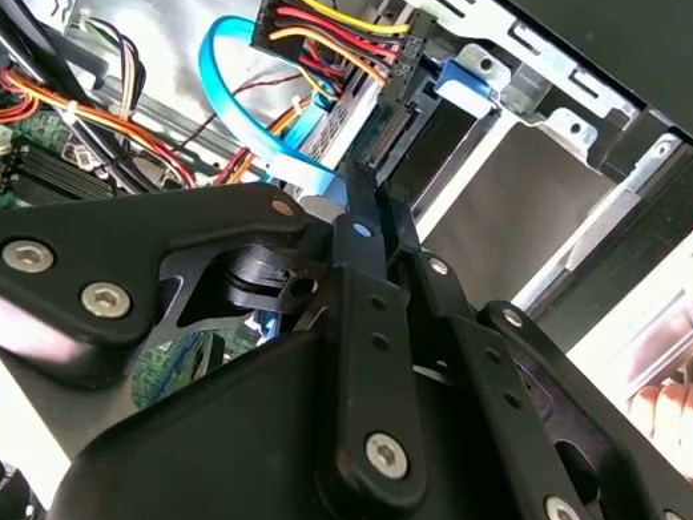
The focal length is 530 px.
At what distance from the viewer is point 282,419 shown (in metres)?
0.072

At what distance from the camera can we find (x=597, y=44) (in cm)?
13.3

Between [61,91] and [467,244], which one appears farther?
[467,244]

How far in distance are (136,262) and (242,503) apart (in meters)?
0.039

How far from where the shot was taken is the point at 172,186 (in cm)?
29.4

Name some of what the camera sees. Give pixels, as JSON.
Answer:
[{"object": "blue flat cable", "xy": [216, 81]}]

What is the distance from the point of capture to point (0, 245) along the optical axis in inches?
2.73

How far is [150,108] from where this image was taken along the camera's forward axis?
304 millimetres

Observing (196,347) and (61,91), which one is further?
(196,347)

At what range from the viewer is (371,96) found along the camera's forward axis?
0.163m

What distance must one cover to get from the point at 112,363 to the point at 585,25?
132mm

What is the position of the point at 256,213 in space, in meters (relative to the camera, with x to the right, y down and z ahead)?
(-0.018, -0.009, 0.105)

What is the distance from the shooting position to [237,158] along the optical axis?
0.829 ft

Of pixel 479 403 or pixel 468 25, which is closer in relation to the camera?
pixel 479 403

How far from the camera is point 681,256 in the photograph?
379 millimetres

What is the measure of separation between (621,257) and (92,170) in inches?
10.64

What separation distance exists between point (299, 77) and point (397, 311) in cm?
23.8

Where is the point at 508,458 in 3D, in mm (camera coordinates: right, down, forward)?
(22, 27, 73)
